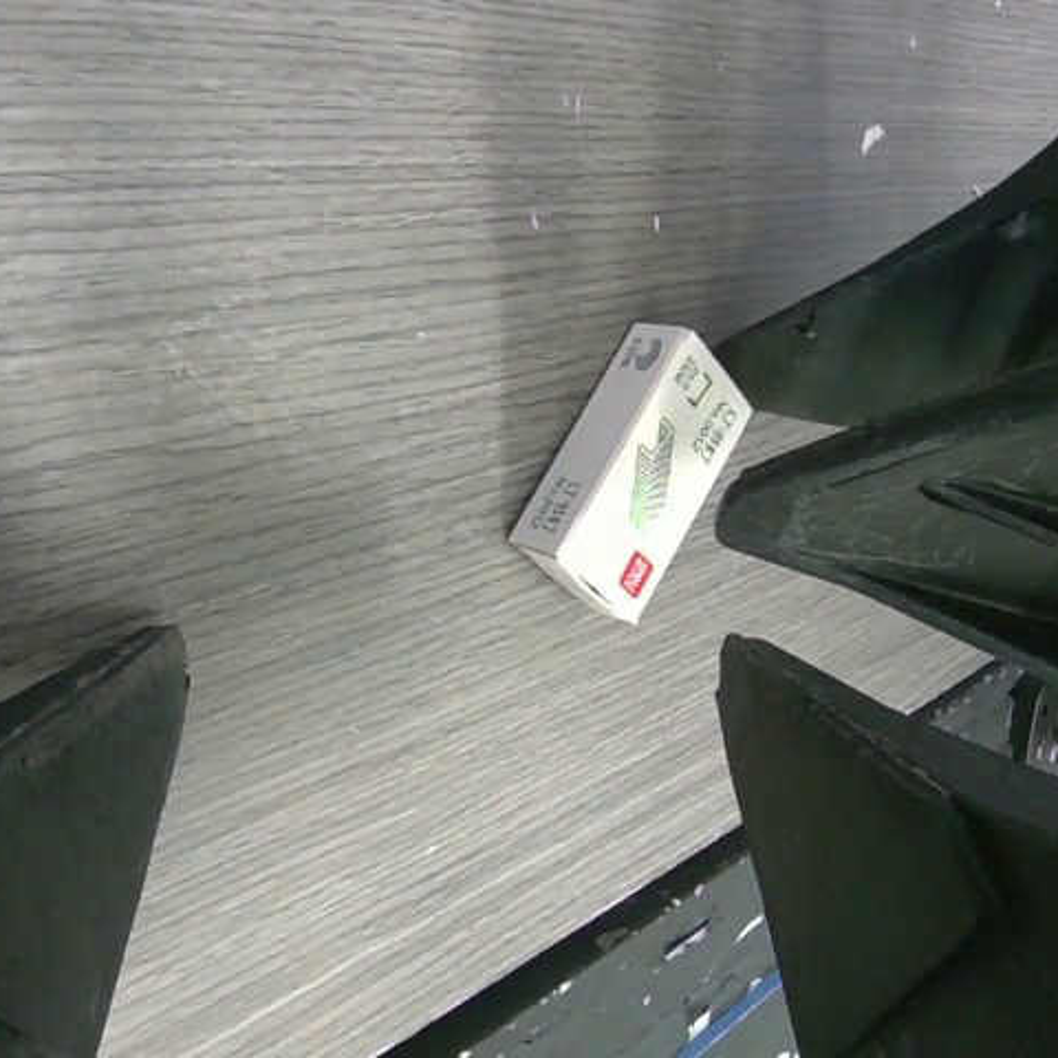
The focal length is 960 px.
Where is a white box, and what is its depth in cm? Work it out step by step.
Pixel: (618, 501)
Endpoints: (568, 587), (706, 346)
Size in the image = sqrt((706 - 568)^2 + (587 - 346)^2) = 278 px
Real size: about 5.7 cm
Depth = focal length * real size / size in the image = 960 * 5.7 / 278 = 19.7 cm
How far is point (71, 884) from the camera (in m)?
0.105
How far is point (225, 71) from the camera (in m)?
0.137
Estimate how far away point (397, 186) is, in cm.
15.9
